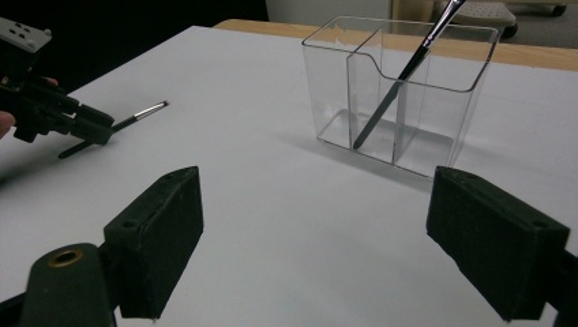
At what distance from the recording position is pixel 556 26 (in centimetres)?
151.0

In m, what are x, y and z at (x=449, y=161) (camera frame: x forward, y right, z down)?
(0.225, 0.123, -0.001)

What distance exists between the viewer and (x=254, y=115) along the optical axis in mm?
358

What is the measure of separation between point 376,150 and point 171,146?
0.229 m

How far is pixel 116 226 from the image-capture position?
0.204ft

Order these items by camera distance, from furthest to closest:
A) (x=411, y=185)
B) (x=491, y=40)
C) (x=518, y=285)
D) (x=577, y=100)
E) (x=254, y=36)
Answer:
(x=254, y=36) → (x=577, y=100) → (x=411, y=185) → (x=491, y=40) → (x=518, y=285)

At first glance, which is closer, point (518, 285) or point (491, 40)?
point (518, 285)

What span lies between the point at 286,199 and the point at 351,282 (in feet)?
0.290

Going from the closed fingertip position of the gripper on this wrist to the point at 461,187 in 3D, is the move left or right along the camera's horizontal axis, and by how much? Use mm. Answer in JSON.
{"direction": "right", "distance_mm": 41}

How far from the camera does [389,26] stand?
9.54 inches

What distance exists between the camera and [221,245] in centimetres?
23.5

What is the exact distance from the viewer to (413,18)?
1.566 meters

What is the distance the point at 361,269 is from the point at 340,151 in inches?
4.68

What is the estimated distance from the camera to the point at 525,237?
65mm

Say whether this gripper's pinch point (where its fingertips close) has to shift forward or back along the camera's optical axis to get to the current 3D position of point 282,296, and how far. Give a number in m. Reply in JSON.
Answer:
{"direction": "forward", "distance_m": 0.086}

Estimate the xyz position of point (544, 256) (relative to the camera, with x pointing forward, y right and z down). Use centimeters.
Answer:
(6.4, 5.6, 2.0)

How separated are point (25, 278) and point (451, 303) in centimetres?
32.6

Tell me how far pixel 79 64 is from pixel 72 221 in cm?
111.7

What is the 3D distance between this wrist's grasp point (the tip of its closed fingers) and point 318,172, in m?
0.162

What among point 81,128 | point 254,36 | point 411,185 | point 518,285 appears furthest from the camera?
point 254,36

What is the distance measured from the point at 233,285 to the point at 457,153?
201 millimetres

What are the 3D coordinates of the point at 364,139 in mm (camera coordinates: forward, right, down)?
(262, 68, -21)

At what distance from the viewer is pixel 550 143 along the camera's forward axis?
0.249 meters

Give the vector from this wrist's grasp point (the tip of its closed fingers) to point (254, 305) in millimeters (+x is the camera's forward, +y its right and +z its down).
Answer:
(85, -31, 89)

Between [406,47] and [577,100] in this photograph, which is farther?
[577,100]

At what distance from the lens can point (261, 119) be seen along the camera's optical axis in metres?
0.349
